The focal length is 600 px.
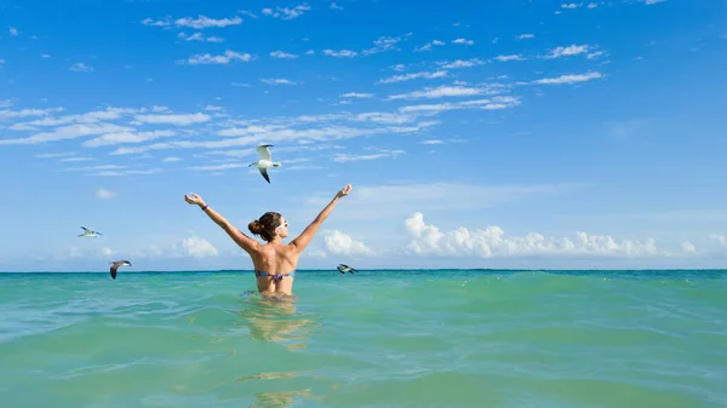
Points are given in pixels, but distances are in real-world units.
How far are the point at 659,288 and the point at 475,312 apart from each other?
8.01m

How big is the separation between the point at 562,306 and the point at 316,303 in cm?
444

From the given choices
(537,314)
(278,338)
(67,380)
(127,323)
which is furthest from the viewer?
(537,314)

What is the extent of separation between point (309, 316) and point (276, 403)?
14.1 feet

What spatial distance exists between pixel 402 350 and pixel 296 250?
299 centimetres

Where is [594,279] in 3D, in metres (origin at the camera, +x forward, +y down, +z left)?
(17.88, 2.25, -6.92)

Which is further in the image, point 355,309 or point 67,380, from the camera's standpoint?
point 355,309

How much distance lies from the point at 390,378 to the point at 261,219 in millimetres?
4271

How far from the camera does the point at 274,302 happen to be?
352 inches

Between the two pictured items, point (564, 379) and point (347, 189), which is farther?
point (347, 189)

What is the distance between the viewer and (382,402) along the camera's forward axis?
4426 mm

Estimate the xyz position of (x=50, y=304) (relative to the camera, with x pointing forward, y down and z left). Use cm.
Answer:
(1167, 197, 613)

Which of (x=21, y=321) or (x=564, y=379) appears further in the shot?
(x=21, y=321)

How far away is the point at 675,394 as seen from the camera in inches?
186

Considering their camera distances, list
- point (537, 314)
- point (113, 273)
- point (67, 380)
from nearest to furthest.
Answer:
point (67, 380) < point (537, 314) < point (113, 273)

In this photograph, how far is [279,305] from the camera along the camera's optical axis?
8.82m

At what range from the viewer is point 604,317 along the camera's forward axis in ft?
30.0

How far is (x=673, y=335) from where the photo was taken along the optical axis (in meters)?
7.46

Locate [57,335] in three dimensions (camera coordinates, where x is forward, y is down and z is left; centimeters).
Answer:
(687, 152, 353)

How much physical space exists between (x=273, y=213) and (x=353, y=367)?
3745 millimetres

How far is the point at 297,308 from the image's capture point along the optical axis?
9500mm

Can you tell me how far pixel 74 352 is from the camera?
617 cm

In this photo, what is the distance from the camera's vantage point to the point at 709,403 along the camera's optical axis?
178 inches
